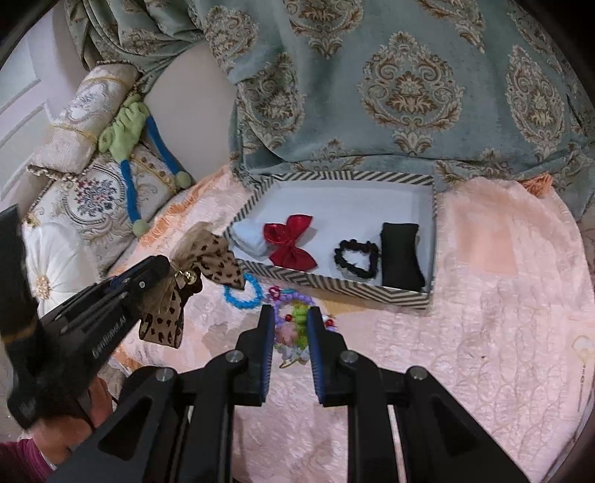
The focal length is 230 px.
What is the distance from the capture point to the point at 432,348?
0.184 metres

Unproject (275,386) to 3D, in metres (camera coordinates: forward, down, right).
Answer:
(0.215, 0.142, -0.013)

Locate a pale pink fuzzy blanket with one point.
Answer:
(483, 316)

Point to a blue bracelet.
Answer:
[244, 294]

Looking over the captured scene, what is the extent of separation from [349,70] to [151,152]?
2.722 ft

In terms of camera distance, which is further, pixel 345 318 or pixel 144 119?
pixel 144 119

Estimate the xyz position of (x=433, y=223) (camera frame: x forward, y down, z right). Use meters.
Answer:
(0.266, -0.043, 0.200)

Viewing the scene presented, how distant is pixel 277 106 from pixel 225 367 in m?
0.551

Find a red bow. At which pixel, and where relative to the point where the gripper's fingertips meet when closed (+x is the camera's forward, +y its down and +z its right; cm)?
[292, 242], offset (20.5, -5.4, 0.6)

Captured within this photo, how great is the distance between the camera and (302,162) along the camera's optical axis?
49.0 cm

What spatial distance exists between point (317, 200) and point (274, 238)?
4.86 inches

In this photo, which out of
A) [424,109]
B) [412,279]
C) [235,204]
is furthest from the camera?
[235,204]

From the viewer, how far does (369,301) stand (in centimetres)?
25.0

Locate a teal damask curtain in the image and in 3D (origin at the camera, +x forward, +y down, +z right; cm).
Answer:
[409, 93], at (30.1, -30.0, 22.8)

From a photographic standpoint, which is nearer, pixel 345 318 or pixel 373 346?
pixel 373 346

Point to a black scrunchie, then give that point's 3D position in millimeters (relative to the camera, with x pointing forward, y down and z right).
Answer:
[355,260], at (296, 9, 91)

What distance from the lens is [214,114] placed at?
587 mm

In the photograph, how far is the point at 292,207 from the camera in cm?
42.2

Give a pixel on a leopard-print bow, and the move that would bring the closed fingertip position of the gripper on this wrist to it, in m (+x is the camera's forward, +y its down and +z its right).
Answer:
(208, 256), offset (0.073, -0.034, -0.074)

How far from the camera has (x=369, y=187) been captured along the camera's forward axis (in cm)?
38.1

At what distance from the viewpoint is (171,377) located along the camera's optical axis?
63 mm

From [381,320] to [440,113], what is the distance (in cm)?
38.0

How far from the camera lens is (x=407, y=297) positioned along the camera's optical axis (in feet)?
0.692
